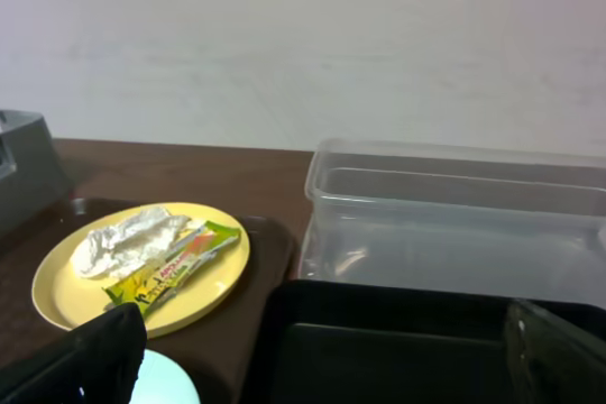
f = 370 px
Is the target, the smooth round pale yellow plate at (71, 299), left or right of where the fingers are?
left
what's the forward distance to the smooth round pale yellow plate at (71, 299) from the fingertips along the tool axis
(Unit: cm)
17.2
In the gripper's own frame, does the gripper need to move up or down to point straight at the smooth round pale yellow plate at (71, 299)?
down
